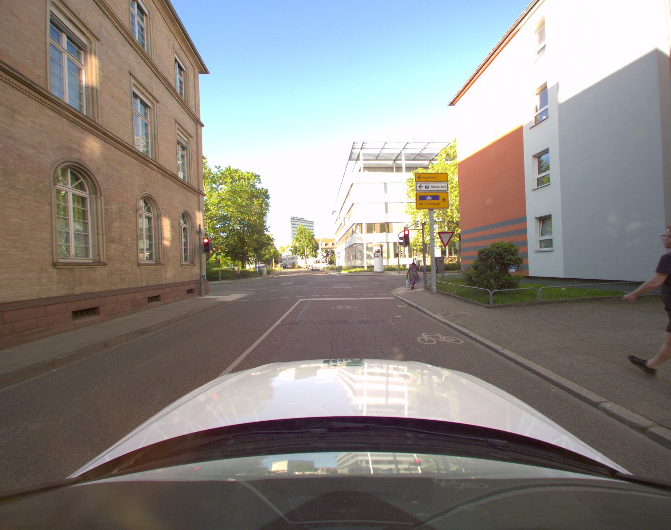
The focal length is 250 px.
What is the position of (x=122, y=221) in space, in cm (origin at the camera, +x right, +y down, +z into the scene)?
(-754, -142, 869)

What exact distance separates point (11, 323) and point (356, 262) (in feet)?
141

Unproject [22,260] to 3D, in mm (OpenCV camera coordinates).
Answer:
(-7181, -60, 5675)

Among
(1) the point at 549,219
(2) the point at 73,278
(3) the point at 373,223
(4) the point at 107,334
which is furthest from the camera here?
(3) the point at 373,223

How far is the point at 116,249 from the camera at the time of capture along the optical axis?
8349 millimetres

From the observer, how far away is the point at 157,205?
10.7 m

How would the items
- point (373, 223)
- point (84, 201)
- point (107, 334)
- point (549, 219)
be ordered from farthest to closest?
1. point (373, 223)
2. point (549, 219)
3. point (84, 201)
4. point (107, 334)

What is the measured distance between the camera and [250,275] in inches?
1497

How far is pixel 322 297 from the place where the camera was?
11.6 meters

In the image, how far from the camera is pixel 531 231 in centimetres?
1158

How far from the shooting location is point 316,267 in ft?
207

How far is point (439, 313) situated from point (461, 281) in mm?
5056

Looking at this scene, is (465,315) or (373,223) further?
(373,223)

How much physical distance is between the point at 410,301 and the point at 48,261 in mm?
10715

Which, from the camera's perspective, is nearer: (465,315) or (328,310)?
(465,315)

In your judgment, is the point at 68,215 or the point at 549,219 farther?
the point at 549,219

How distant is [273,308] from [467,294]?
7234 mm

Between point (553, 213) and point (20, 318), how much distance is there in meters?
17.0

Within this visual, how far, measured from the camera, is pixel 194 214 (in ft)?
45.6

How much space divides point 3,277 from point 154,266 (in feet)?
16.5

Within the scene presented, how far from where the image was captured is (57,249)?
6440 millimetres

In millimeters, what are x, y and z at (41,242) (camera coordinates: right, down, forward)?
(-7227, -498, 6066)

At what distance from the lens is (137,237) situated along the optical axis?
9.39 m
